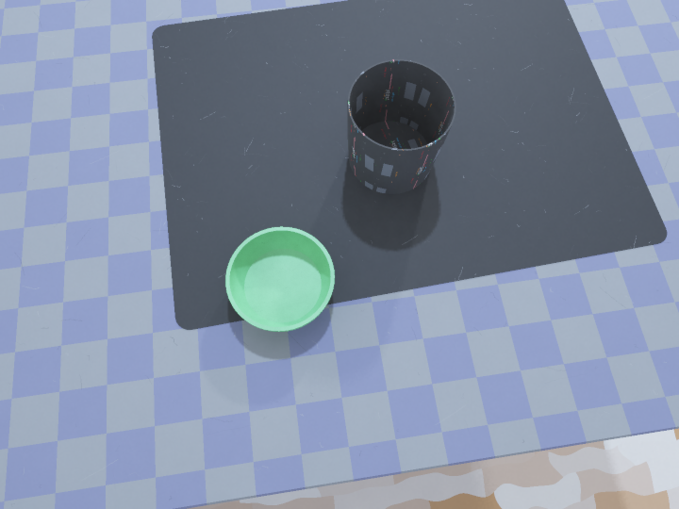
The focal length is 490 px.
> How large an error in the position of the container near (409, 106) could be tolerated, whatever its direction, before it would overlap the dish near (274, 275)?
9.0 cm
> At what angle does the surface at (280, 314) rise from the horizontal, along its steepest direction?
0°
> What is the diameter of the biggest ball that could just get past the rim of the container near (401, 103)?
10.0 cm
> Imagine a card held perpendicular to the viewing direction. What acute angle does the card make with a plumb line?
71°
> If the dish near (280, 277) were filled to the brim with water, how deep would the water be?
2.7 cm
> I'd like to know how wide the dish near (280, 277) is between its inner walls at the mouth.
9.8 cm
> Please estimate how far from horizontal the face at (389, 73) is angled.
89°
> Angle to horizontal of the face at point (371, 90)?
88°
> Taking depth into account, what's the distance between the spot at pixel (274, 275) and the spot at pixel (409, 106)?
23.8 cm
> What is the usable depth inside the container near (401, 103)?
9.5 cm
